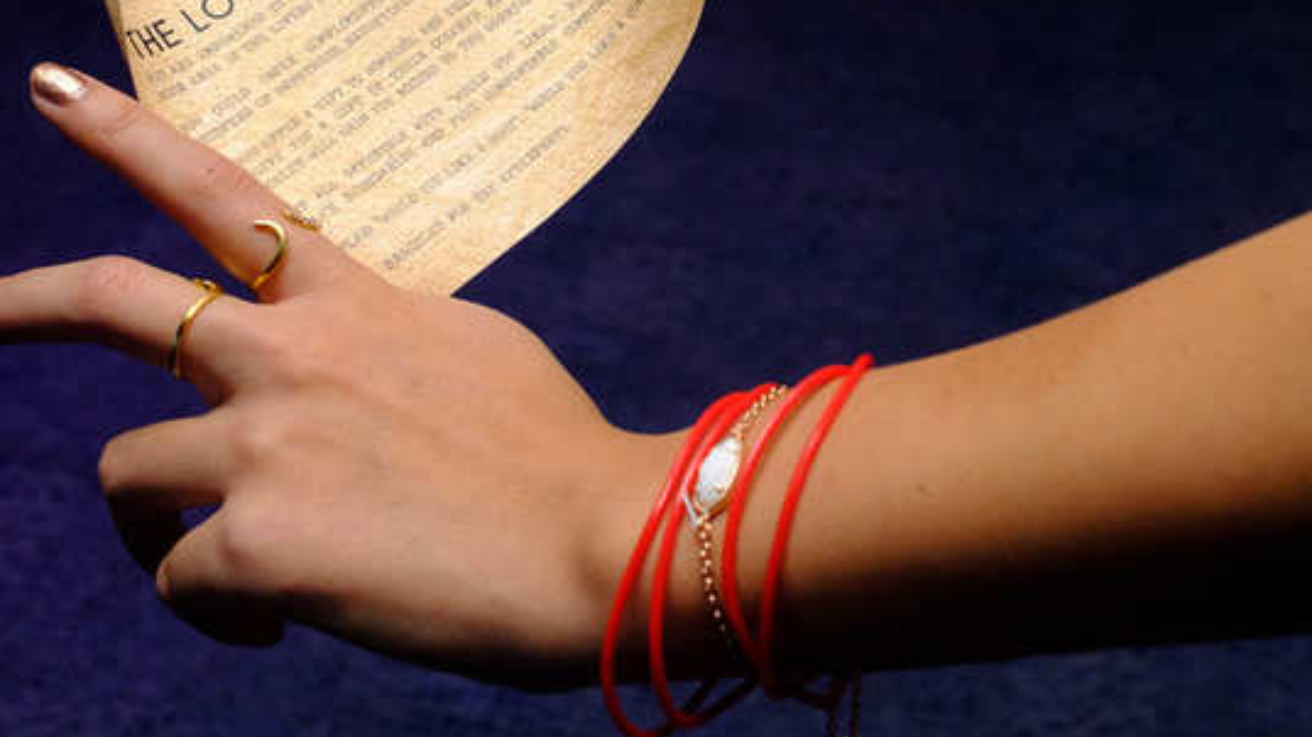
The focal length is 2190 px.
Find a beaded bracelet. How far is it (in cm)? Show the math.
Position in the image: (703, 498)
Edges: (703, 723), (752, 390)
Apparent size = √((752 − 703)² + (723 − 390)²) = 337 px
Real size ≈ 7.4 cm
Distance from the camera = focal length × real size / apparent size = 2190 × 7.4 / 337 = 48.1 cm
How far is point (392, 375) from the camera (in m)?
0.483
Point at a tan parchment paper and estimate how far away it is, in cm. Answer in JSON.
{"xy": [429, 15], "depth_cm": 54.1}
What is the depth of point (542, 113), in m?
0.537
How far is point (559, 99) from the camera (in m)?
0.539
